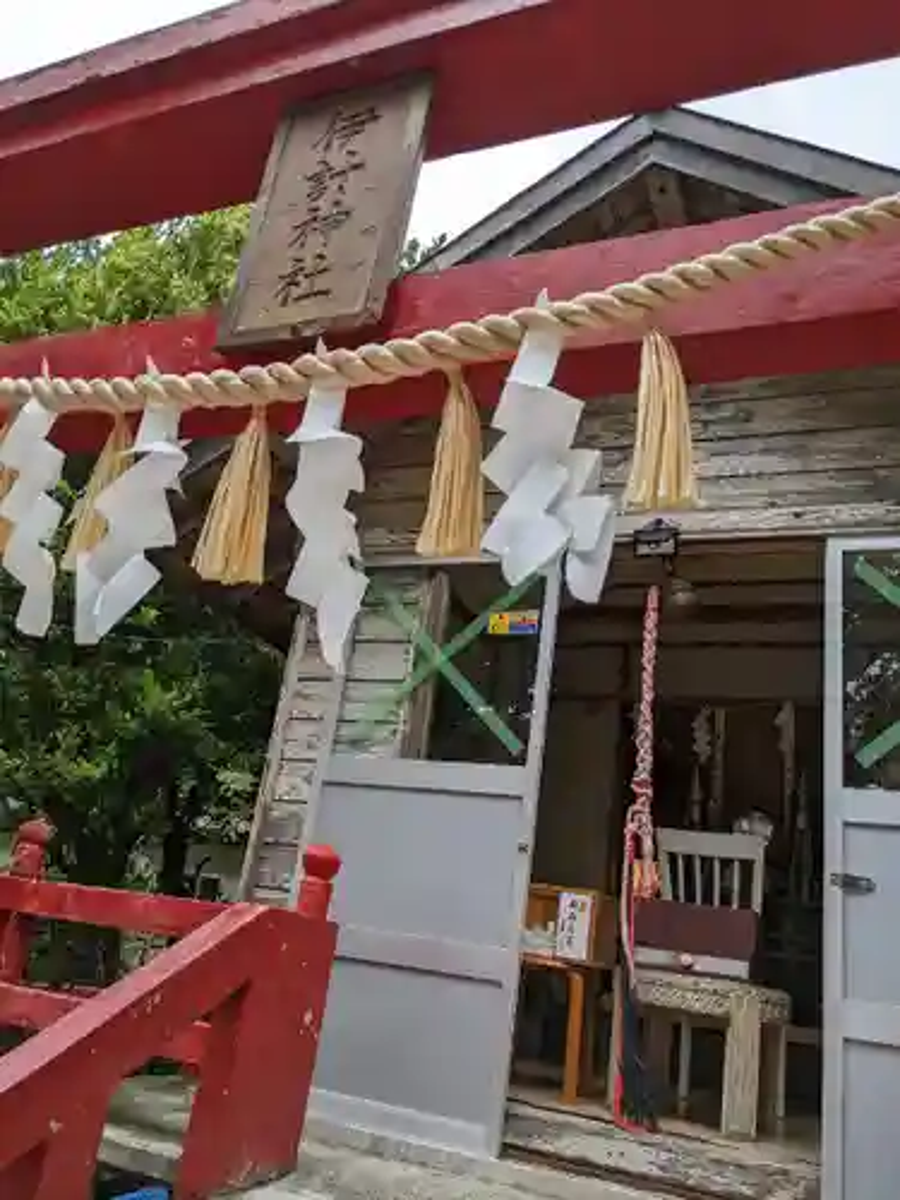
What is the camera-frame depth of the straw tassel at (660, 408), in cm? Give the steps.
Edge pixels: (658, 329), (658, 510)
Actual span across the line of sight ~ 24.4 cm
Span in the image = 510 - 329 = 181 px
Focal length ~ 1090 px
Depth = focal length * actual span / span in the image = 1090 * 24.4 / 181 = 146.9 cm
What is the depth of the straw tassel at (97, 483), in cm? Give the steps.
Edge pixels: (125, 415), (71, 570)
Actual span across the line of sight ~ 27.7 cm
Span in the image = sqrt((125 - 71)**2 + (570 - 415)**2) = 164 px
Depth = focal length * actual span / span in the image = 1090 * 27.7 / 164 = 184.1 cm
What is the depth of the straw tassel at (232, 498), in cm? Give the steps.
Edge pixels: (254, 407), (239, 584)
Actual span across the line of sight ~ 28.0 cm
Span in the image = sqrt((254 - 239)**2 + (584 - 407)**2) = 178 px
Depth = focal length * actual span / span in the image = 1090 * 28.0 / 178 = 171.5 cm
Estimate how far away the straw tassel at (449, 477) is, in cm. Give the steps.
Edge pixels: (462, 370), (429, 558)
Actual span across the line of sight ~ 28.4 cm
Span in the image = sqrt((462 - 429)**2 + (558 - 370)**2) = 191 px
Depth = focal length * actual span / span in the image = 1090 * 28.4 / 191 = 162.1 cm
